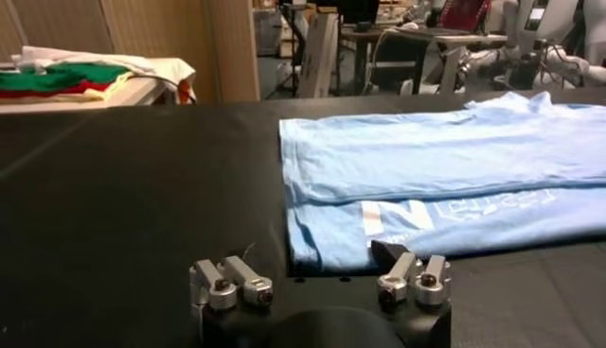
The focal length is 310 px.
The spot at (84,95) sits 0.581 m from the camera.
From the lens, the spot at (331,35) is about 2.299 m away.
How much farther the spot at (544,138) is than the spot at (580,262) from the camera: 0.184 m.
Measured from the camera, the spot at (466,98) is 0.582 m away.
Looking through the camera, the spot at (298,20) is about 3.402 m away.
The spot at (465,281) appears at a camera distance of 0.213 m.
